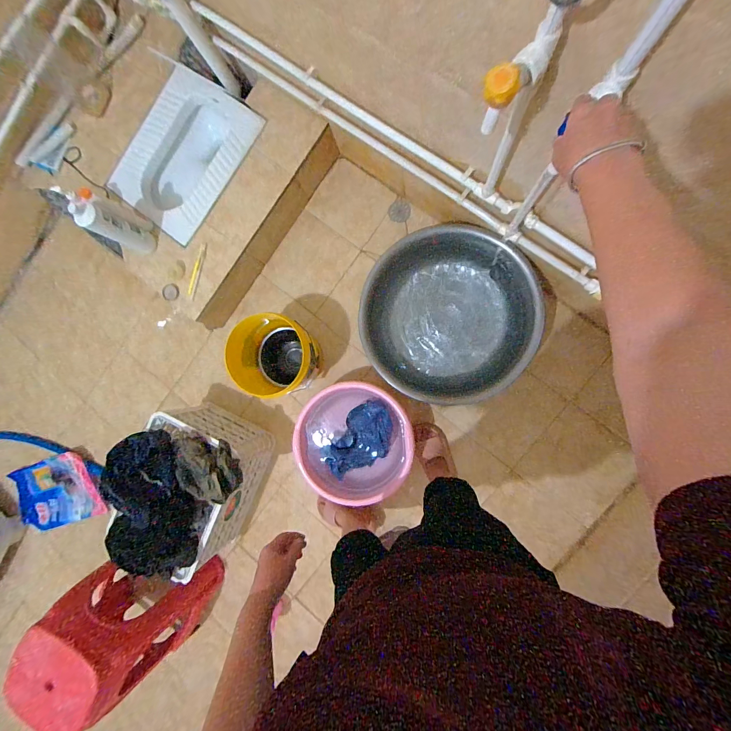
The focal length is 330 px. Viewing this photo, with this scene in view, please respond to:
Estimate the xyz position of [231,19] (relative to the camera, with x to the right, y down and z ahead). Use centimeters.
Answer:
(-37.6, -97.3, 92.6)

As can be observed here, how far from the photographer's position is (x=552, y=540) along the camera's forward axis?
1.126 meters

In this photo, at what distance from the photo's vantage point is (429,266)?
1161mm

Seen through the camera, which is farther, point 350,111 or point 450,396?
point 450,396

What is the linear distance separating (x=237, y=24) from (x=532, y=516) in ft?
5.816

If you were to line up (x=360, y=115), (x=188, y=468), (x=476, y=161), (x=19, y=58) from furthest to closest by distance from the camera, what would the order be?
(x=19, y=58) > (x=188, y=468) > (x=360, y=115) > (x=476, y=161)

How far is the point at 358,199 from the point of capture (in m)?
1.258

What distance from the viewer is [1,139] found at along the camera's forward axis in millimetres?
1228

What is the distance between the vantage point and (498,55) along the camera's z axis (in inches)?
19.05

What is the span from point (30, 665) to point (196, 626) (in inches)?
20.75

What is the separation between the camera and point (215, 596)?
1432mm

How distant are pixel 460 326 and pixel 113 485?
1191 millimetres

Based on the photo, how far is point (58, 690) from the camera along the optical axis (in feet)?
3.486

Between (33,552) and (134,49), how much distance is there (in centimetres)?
222.4

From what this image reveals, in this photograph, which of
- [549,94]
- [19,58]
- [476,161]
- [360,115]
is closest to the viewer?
[549,94]

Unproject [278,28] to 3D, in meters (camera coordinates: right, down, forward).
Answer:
(-0.219, -0.843, 0.824)

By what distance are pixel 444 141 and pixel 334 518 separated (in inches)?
46.68

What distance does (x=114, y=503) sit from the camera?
0.989 m

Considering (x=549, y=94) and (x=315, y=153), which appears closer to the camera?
(x=549, y=94)

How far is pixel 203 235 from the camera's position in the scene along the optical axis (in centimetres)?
115.7

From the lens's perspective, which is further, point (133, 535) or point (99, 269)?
point (99, 269)

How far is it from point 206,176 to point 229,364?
707 mm

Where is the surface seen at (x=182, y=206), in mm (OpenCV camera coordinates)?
(-674, -587, 1213)
